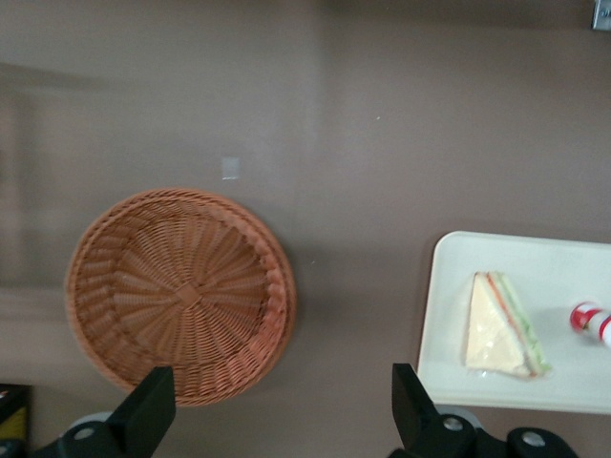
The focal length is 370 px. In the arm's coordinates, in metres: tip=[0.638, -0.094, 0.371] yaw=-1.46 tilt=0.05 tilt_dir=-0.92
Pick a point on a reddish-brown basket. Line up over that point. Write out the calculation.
Reddish-brown basket: pixel (181, 283)
Where the gripper would land: (287, 234)
Gap right in the picture ≈ -0.150 m
Gap up in the picture ≈ -0.066 m
Picture right, in the arm's axes = (cos(yaw), sin(yaw)) = (cos(-1.46), sin(-1.46)) = (0.111, -0.994)
Picture up, in the arm's axes = (-sin(yaw), cos(yaw)) = (0.994, 0.111)
Move = gap right × picture right + gap up × picture up = -0.150 × (0.111, -0.994) + (-0.066) × (0.994, 0.111) = (-0.082, 0.142) m
New position = tip + move = (0.638, -0.094) + (-0.082, 0.142) = (0.556, 0.048) m
Distance to move = √((-0.082)² + 0.142²) = 0.164 m
Lined up to begin with (within 0.02 m)? 0.164 ≥ 0.02, so no
